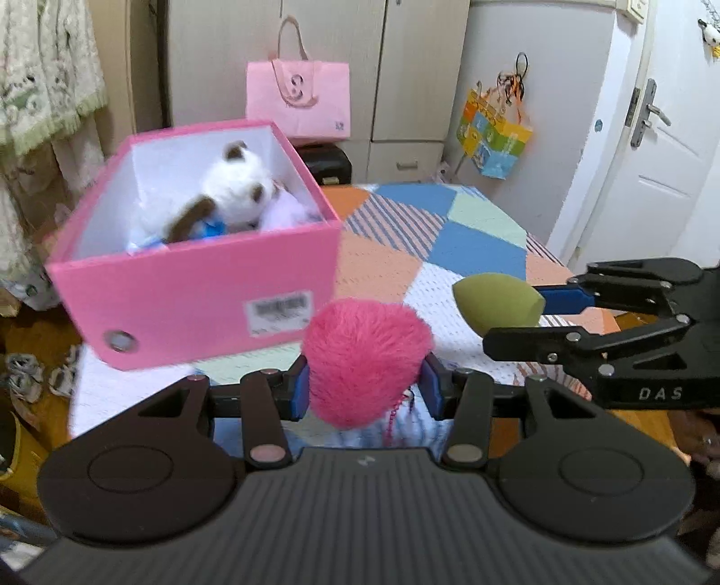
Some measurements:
Question: How much farther into the scene does point [461, 189] lie than point [366, 444]?
(A) 20.4cm
(B) 64.2cm
(C) 36.2cm
Answer: (C) 36.2cm

Question: Find the difference in distance from the camera, point [531, 110] versus point [102, 327].
(A) 298.1cm
(B) 140.3cm
(C) 66.0cm
(D) 31.1cm
Answer: (C) 66.0cm

Question: Who's farther from the camera here, point [622, 272] or point [266, 422]?
(A) point [622, 272]
(B) point [266, 422]
Answer: (A) point [622, 272]

Question: So how far away from us is point [328, 128] in this picture?
(A) 419.7cm
(B) 93.1cm
(C) 197.7cm
Answer: (B) 93.1cm

Question: Determine the distance from point [622, 272] to point [328, 128].
(A) 92.5cm
(B) 63.7cm
(C) 43.8cm
Answer: (A) 92.5cm

